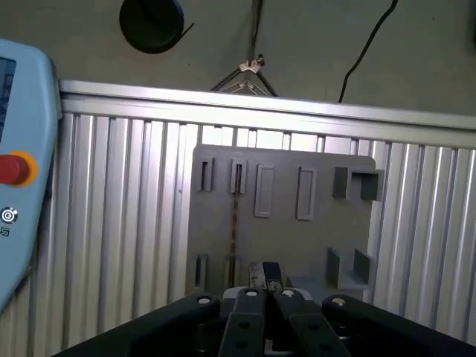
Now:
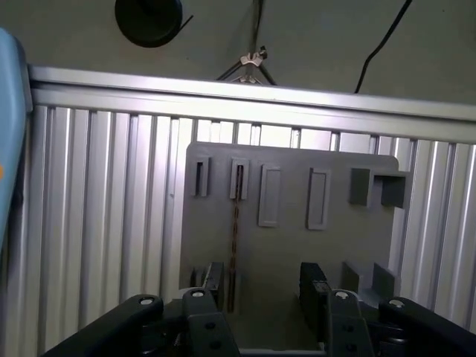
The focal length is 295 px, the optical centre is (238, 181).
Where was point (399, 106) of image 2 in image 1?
[376, 114]
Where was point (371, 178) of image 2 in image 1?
[349, 175]
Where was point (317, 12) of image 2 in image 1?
[312, 20]
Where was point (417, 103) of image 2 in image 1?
[391, 111]
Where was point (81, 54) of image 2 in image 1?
[87, 60]
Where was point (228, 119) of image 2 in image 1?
[229, 125]
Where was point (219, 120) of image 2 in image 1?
[220, 126]
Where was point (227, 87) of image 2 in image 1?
[228, 97]
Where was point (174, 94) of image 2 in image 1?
[182, 103]
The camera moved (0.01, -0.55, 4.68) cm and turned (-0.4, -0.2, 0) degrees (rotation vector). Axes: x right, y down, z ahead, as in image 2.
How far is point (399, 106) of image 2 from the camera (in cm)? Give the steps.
Match in image 1: (376, 114)
Lens distortion: small
Without the rotation = (376, 114) rotated by (0.4, 0.2, 0) degrees = (377, 112)
Parallax in x = 377 - 399 = -22 px
Pixels from centre = 377 - 238 = 139 px
Depth = (focal length * move right - pixels from centre * move ahead) / parallax = (295 * 0.01 - 139 * 4.68) / (-22) = (2.95 - 650.52) / (-22) = -647.57 / (-22) = 29.4 cm
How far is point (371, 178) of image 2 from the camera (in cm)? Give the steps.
Match in image 1: (349, 175)
Lens distortion: small
Without the rotation = (349, 175) rotated by (0.4, 0.2, 0) degrees = (350, 173)
Parallax in x = 350 - 371 = -21 px
Pixels from centre = 350 - 238 = 112 px
Depth = (focal length * move right - pixels from centre * move ahead) / parallax = (295 * 0.01 - 112 * 4.68) / (-21) = (2.95 - 524.16) / (-21) = -521.21 / (-21) = 24.8 cm
